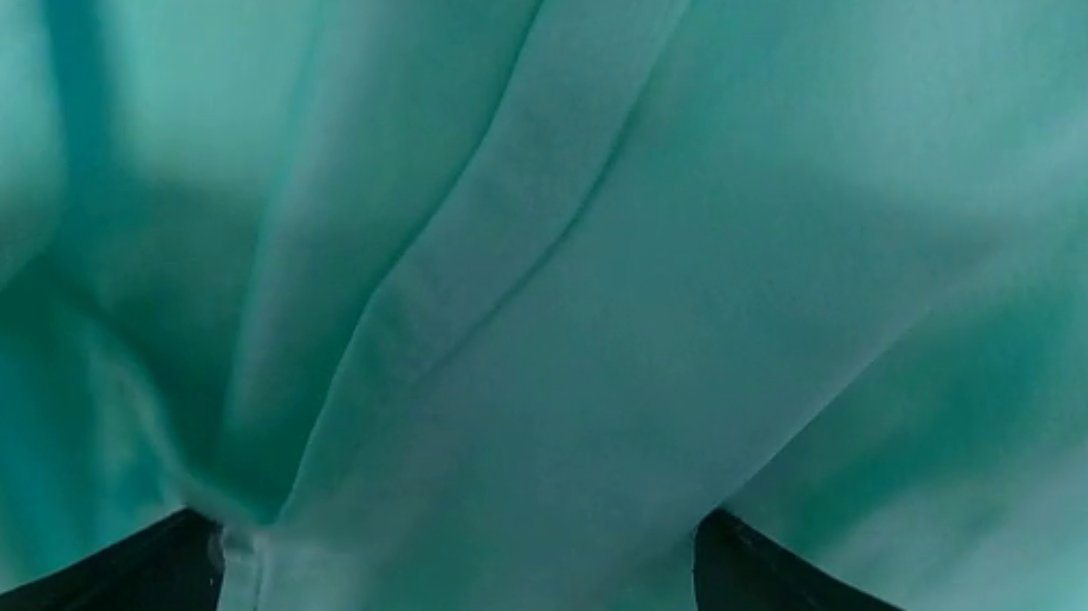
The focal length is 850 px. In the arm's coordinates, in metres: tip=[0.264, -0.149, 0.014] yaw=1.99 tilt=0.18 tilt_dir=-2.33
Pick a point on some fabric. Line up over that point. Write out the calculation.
Fabric: at (449, 248)
Where the gripper would land: (453, 530)
Offset right in the picture ≈ 0.001 m
Offset up in the picture ≈ 0.057 m
Picture right, in the arm's axes = (cos(yaw), sin(yaw)) = (cos(1.99), sin(1.99)) = (-0.407, 0.913)
Picture up, in the arm's axes = (-sin(yaw), cos(yaw)) = (-0.913, -0.407)
Move = offset right × picture right + offset up × picture up = 0.001 × (-0.407, 0.913) + 0.057 × (-0.913, -0.407) = (-0.052, -0.022) m
New position = tip + move = (0.264, -0.149) + (-0.052, -0.022) = (0.212, -0.171) m
Length of the move = √((-0.052)² + (-0.022)²) = 0.056 m
Lined up to begin with (within 0.02 m)? 0.056 ≥ 0.02, so no
